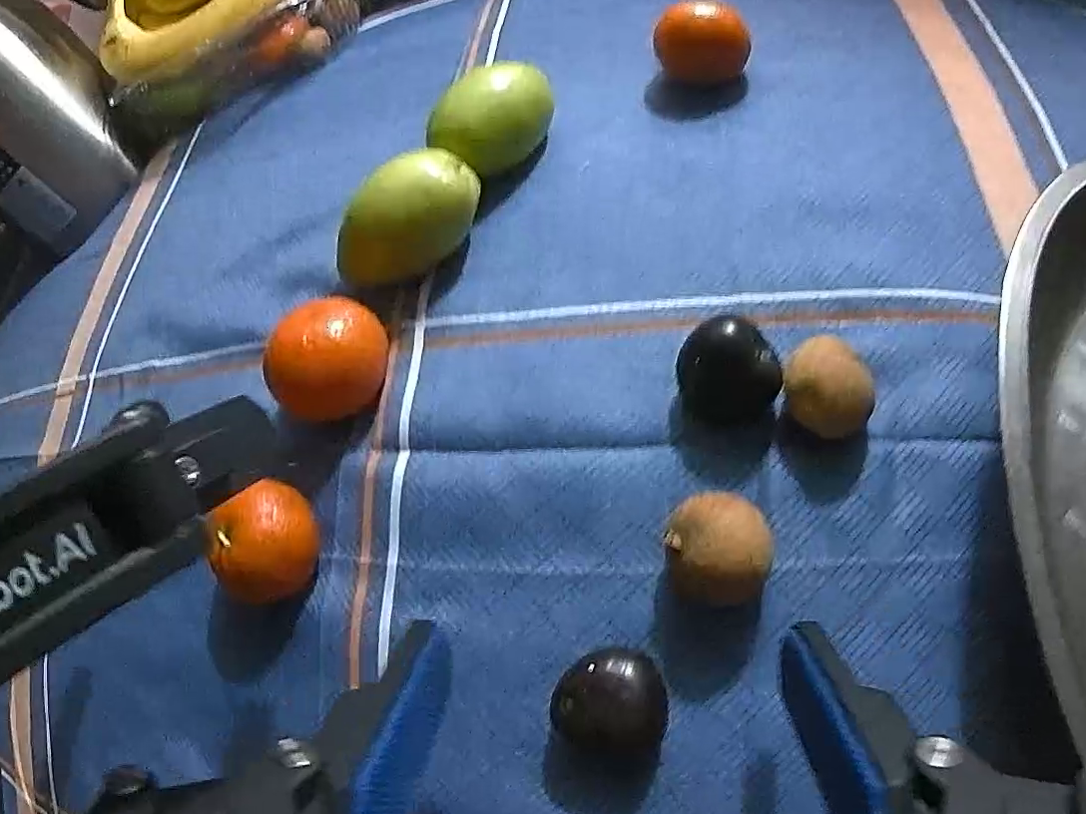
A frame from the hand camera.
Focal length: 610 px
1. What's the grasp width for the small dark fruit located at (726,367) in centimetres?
2.6
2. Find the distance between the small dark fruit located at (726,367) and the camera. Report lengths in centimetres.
14.4
